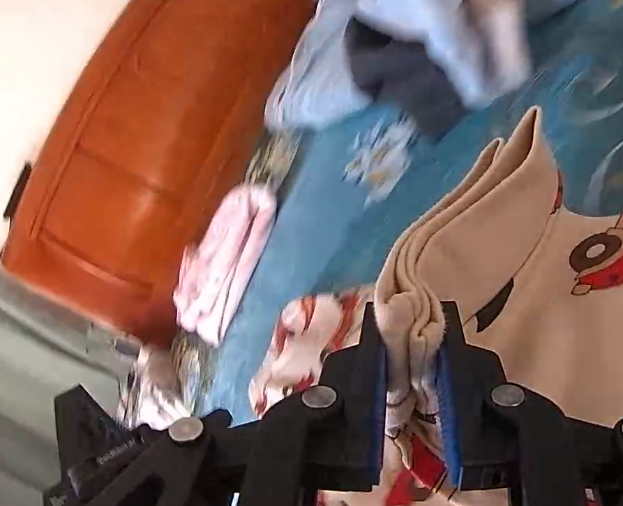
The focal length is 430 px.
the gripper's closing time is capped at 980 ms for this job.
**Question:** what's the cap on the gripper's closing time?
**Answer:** it's capped at 980 ms.

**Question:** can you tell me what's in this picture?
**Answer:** a black two-jaw gripper is pinching a cream patterned piece of clothing over a blue floral bed, with other clothes lying around and an orange-brown headboard behind.

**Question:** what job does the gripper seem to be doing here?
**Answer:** it seems to be handling clothes on a bed, maybe folding them.

**Question:** Of the point at [357, 199] and the point at [125, 227], which lies nearer to the camera?
**Answer:** the point at [357, 199]

**Question:** Tell me the distance from the viewpoint to the orange-brown headboard seen at [141, 114]. I need it in cm.
**Answer:** 114.6 centimeters

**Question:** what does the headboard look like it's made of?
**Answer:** it looks like it's made of wood.

